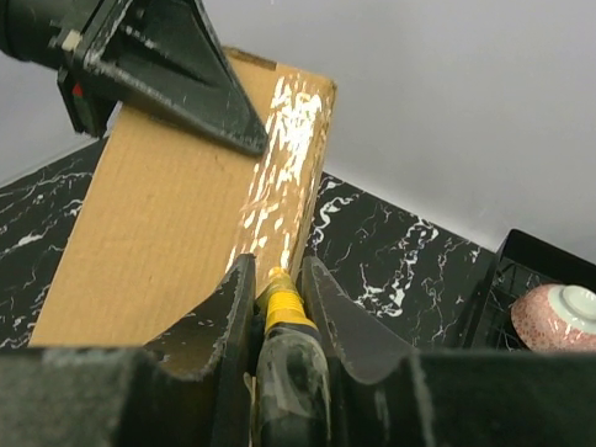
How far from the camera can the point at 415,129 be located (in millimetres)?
705

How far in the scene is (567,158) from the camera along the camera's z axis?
62.4 cm

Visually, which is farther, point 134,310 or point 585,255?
point 585,255

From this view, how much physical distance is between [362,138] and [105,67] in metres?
0.60

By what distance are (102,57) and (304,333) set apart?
0.16 m

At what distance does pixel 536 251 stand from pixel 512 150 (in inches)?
5.47

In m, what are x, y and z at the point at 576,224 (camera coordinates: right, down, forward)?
(0.380, 0.001, 0.665)

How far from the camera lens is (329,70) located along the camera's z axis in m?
0.72

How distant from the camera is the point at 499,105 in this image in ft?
2.07

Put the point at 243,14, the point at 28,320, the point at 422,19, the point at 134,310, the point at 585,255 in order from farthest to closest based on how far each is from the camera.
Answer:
the point at 243,14, the point at 585,255, the point at 422,19, the point at 28,320, the point at 134,310

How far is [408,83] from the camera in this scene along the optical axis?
0.67 m

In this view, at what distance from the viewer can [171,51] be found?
0.21m

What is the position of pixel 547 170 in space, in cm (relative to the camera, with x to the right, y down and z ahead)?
(33.2, -7.1, 64.5)

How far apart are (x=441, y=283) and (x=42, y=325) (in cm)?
55.6

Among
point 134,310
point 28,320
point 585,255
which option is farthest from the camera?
point 585,255

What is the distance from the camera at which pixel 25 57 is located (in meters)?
0.23

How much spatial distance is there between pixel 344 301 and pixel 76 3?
182 mm

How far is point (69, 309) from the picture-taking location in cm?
19.0

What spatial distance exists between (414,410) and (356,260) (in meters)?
0.64

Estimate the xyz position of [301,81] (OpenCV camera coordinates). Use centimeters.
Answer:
(0.1, -7.0, 23.7)

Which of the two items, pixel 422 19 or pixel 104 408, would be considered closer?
pixel 104 408

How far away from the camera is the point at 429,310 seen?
61.8cm

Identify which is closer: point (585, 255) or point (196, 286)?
point (196, 286)
